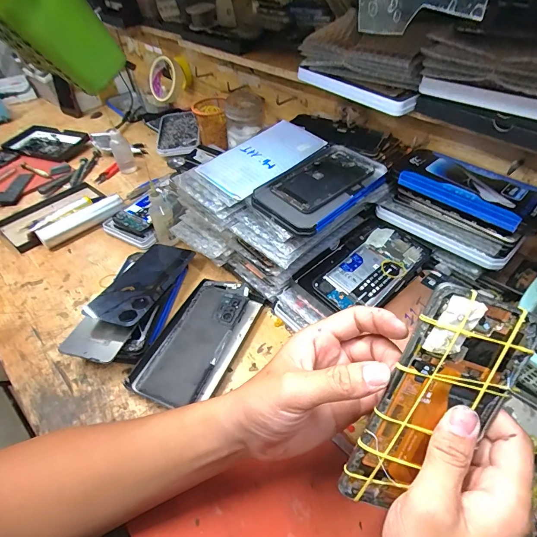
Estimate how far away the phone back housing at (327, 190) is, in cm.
43.9
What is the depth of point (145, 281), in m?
0.47
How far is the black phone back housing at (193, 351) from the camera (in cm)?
43.2
